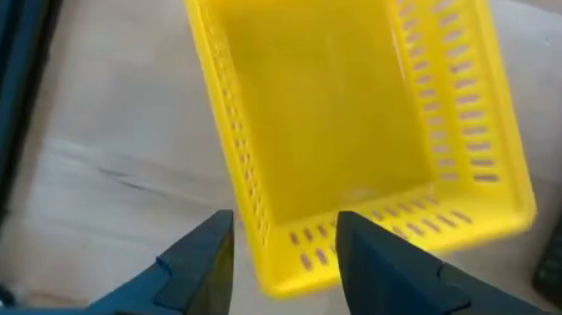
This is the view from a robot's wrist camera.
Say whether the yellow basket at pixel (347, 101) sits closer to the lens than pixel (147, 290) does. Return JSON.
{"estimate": false}
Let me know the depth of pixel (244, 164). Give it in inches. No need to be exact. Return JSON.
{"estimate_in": 7}
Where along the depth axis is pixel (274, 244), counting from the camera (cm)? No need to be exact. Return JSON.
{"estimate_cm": 19}
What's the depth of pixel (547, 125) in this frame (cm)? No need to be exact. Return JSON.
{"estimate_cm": 23}
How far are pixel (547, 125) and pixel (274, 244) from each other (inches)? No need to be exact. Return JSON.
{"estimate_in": 6}
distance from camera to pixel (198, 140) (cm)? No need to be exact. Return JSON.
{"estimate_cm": 21}
